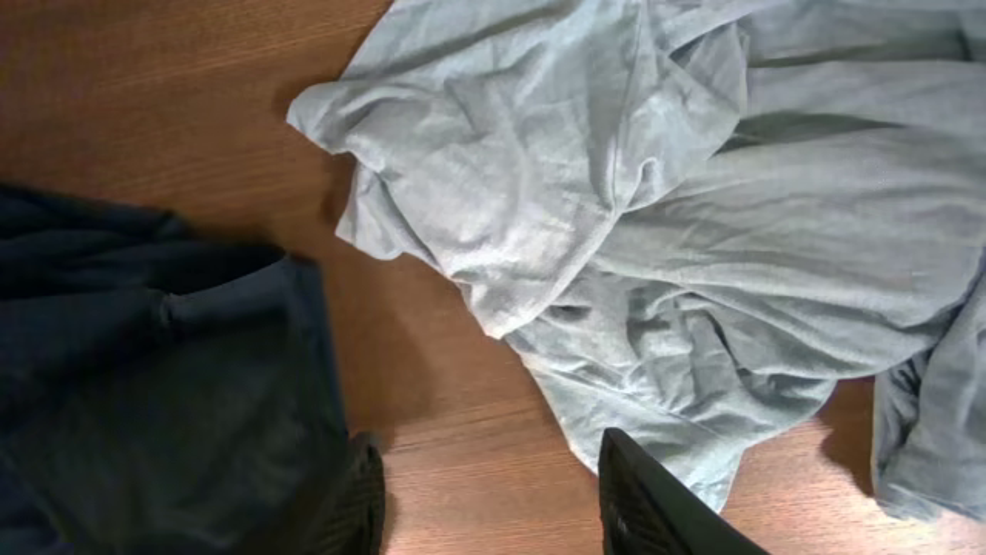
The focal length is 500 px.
Along the gripper's pointing direction, would the cloth at (680, 174) lie beyond a 9.1 cm advance? Answer yes or no. yes
Operator question: is the cloth at (680, 174) on the right of the gripper? Answer yes or no. yes
